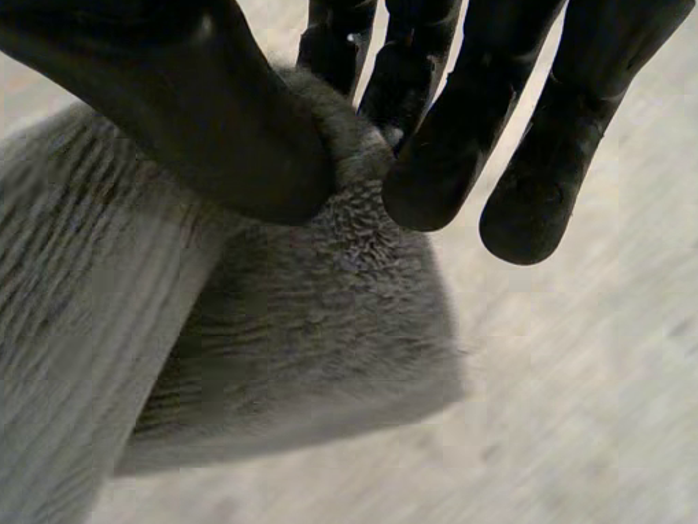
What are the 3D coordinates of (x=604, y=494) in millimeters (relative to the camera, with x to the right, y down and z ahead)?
(244, 222, 510)

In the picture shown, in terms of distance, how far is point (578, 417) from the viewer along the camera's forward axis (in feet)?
1.77

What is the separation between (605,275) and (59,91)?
0.70 meters

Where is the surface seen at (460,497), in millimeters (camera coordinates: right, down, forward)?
(104, 221, 504)

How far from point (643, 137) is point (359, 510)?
57.1 centimetres

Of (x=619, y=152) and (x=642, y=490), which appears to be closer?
(x=642, y=490)

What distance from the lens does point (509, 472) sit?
51.5 centimetres

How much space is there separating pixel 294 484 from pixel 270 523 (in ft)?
0.13

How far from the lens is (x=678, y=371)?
564mm

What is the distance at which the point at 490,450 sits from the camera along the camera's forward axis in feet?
1.71

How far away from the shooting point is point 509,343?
56.9 cm

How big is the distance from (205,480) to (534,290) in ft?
1.28

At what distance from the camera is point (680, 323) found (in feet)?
1.92

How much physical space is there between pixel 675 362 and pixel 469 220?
266 millimetres

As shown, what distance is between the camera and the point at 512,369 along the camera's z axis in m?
0.56

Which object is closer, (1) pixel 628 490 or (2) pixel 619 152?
(1) pixel 628 490

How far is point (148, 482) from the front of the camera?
496mm

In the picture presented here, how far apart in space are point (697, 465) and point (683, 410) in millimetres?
53

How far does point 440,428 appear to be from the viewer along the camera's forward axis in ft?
1.74

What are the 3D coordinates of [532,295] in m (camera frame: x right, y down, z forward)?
(0.202, 0.037, 0.593)

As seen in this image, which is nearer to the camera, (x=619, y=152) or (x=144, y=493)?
(x=144, y=493)
